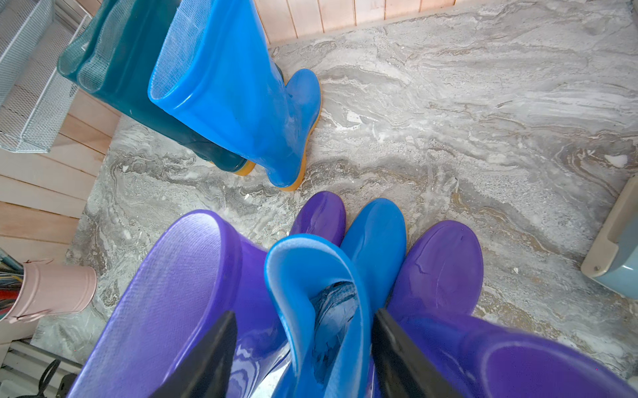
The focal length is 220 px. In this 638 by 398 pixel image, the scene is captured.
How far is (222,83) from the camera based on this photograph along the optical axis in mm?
203

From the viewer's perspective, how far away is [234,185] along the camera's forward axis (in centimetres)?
46.3

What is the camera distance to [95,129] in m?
0.633

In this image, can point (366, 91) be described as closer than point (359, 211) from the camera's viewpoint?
No

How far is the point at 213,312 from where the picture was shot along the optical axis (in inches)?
4.33

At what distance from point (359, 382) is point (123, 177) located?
0.702 meters

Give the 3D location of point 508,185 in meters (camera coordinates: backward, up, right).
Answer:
(-0.322, 0.014, 0.293)

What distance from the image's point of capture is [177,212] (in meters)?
0.486

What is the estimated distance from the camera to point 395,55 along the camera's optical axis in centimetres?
44.5

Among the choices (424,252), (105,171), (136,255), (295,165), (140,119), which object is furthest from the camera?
(105,171)

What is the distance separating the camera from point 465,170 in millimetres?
344

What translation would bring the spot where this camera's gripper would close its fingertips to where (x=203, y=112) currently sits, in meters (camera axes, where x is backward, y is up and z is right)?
(-0.105, 0.121, -0.092)

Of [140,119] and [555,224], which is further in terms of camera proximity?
[555,224]

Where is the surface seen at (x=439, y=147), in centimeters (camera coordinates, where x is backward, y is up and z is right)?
(-36.7, 7.5, 22.0)

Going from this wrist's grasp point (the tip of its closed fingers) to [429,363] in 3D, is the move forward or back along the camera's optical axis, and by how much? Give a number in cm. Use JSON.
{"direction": "back", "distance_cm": 3.2}

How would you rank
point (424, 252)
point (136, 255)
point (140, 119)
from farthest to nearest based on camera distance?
point (136, 255) > point (424, 252) > point (140, 119)

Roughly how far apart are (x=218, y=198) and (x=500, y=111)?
0.523 meters

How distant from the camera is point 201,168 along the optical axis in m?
0.506

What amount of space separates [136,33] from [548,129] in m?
0.547

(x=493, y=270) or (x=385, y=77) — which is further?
(x=385, y=77)

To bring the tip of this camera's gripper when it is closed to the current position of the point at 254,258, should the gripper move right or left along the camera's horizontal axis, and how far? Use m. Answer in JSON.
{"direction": "left", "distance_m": 0.032}

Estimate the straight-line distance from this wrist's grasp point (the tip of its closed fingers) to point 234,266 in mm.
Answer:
48

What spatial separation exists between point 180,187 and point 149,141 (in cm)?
19.3

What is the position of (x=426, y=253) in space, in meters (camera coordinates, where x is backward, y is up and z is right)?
(-0.291, -0.069, 0.157)

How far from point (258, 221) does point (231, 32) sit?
28.4 centimetres

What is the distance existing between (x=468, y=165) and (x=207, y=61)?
14.75 inches

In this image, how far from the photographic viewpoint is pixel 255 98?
9.55 inches
